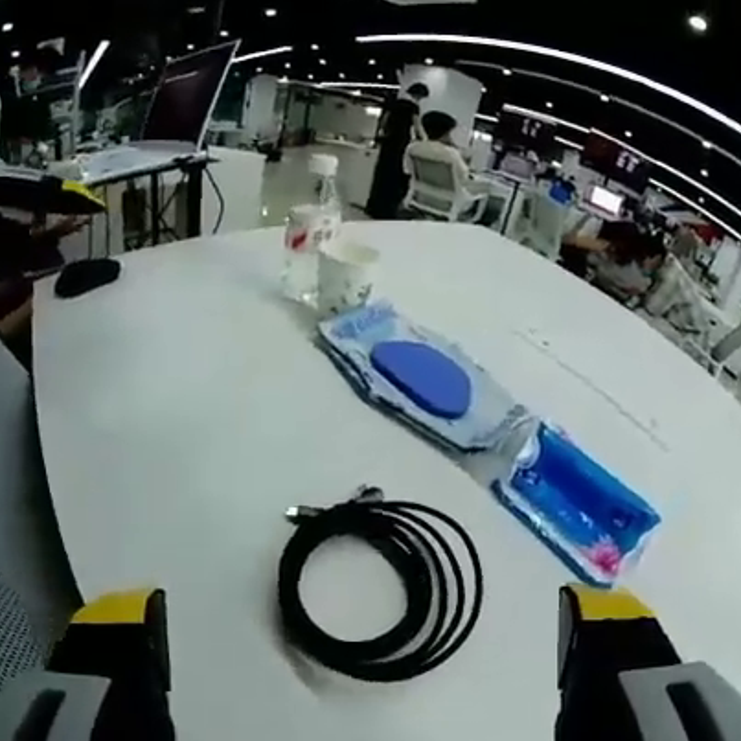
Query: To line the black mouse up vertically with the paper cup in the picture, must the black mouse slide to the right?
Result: Yes.
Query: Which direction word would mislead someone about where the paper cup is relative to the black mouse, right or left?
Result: Left.
